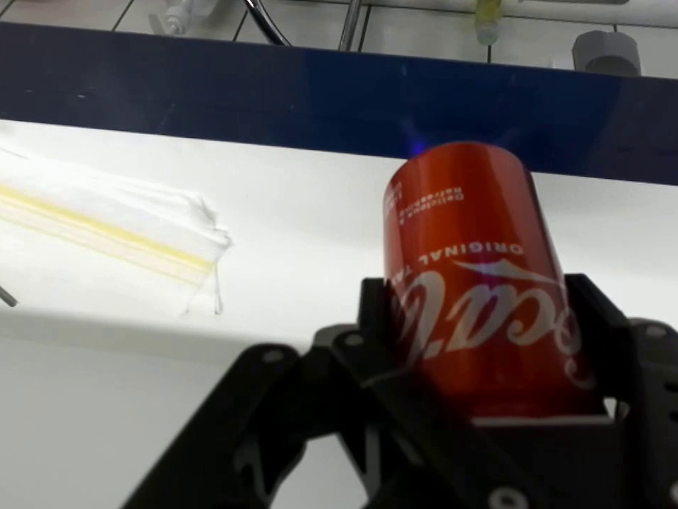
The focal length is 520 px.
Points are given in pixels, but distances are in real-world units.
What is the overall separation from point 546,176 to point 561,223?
1.43 inches

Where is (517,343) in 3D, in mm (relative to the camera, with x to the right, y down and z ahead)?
(44, 22, 124)

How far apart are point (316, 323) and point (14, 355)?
0.322 m

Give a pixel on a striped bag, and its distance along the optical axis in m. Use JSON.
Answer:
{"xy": [85, 220], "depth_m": 0.325}

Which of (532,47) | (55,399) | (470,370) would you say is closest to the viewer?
(470,370)

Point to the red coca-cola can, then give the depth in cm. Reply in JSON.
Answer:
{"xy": [474, 283], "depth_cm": 13.6}

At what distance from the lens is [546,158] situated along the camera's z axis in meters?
0.228

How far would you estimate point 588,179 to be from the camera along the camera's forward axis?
221 millimetres

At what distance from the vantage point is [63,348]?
521 mm

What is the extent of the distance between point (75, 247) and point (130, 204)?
8.2cm

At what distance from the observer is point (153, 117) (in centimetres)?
25.6

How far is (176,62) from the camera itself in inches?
10.93

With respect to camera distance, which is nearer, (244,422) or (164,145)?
(244,422)

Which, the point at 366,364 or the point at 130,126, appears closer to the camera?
the point at 366,364

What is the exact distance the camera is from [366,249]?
29.9 cm

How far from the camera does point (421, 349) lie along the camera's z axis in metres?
0.134

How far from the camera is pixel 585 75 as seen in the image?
25.2 centimetres

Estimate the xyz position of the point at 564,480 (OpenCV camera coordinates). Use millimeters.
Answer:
(36, 36, 80)

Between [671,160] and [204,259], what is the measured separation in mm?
269
